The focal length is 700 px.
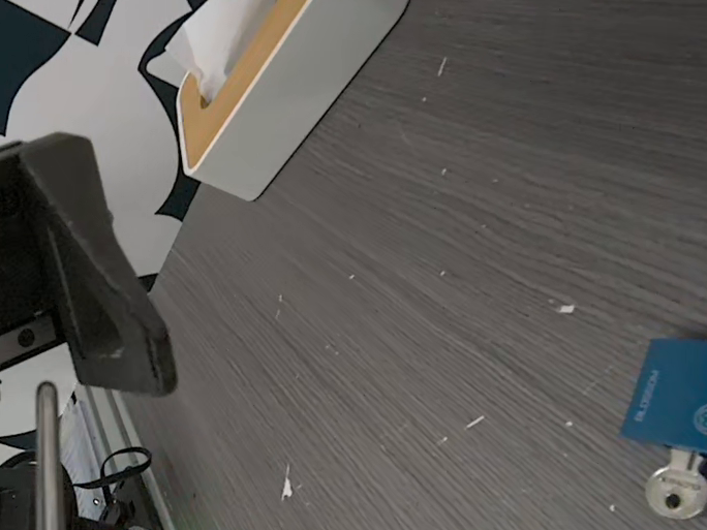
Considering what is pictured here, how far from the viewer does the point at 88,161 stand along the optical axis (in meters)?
0.184

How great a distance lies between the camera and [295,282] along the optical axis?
0.507m

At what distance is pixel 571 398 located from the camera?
0.333 metres

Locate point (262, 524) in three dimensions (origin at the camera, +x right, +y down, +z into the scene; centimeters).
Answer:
(-5.2, 15.1, 43.6)

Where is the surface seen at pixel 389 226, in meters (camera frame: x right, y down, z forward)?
(0.016, -0.019, 0.456)

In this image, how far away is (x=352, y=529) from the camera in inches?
15.12

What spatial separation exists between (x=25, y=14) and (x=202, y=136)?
226mm

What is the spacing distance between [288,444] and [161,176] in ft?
1.256

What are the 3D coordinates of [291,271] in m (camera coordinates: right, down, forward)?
(-0.043, 0.004, 0.515)

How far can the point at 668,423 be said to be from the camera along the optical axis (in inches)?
11.38

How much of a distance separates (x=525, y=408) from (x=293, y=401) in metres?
0.156

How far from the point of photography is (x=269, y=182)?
577mm

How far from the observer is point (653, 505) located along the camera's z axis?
0.290 metres

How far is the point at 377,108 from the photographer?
505 millimetres

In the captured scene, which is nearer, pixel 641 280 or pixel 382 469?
pixel 641 280

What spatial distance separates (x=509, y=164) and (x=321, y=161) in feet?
0.519

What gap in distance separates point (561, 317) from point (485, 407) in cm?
4.7

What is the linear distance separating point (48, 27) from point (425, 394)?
1.579 ft

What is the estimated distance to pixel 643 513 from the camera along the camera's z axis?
0.296m
